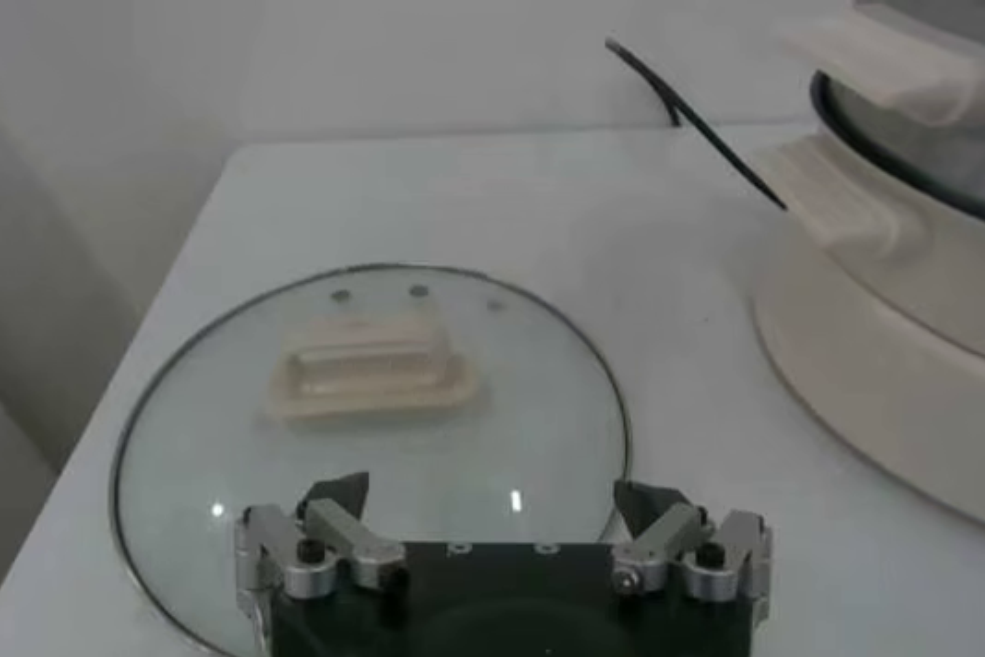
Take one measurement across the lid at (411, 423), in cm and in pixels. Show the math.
True span ~ 28.5 cm
Edge pixels: (115, 531), (600, 355)
Apparent span = sqrt((600 - 115)**2 + (531 - 355)**2) = 516 px
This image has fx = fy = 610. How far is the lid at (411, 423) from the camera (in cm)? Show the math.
Depth = focal length * true span / apparent span = 610 * 28.5 / 516 = 33.7 cm
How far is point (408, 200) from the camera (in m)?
0.53
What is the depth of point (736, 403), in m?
0.36
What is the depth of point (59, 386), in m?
0.81
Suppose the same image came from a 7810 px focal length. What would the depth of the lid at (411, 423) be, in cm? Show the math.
Depth = focal length * true span / apparent span = 7810 * 28.5 / 516 = 431.4 cm
